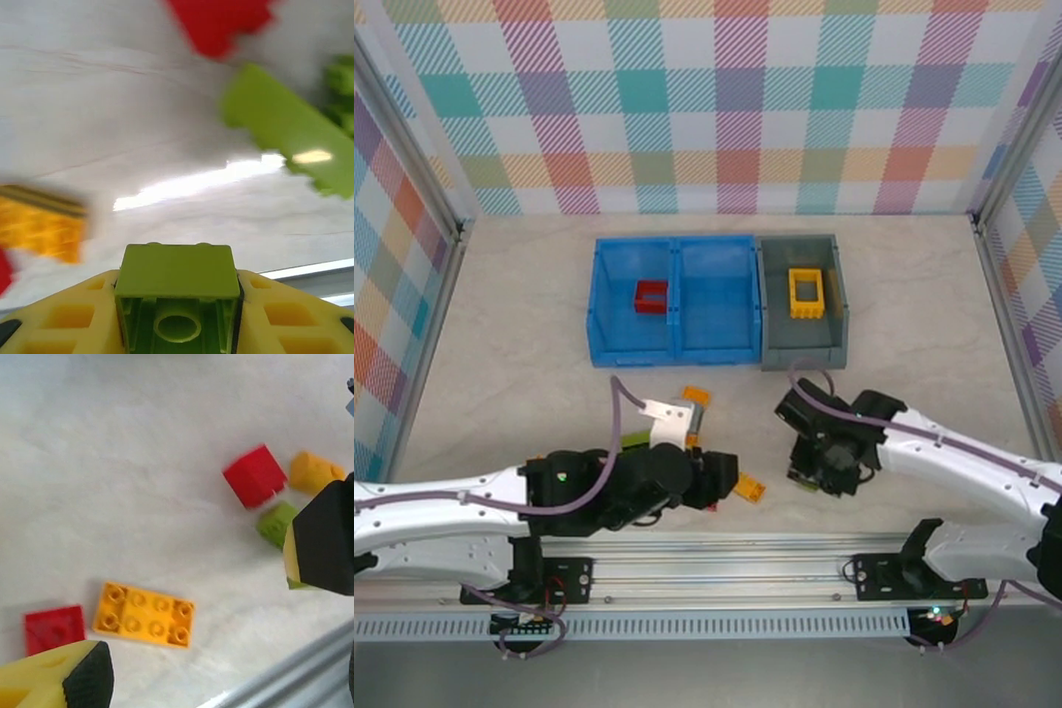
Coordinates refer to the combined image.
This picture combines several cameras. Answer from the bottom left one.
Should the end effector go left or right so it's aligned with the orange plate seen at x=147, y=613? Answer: left
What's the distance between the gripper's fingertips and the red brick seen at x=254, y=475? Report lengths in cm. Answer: 24.5 cm
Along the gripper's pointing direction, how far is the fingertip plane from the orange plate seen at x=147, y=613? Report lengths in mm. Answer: 137 mm
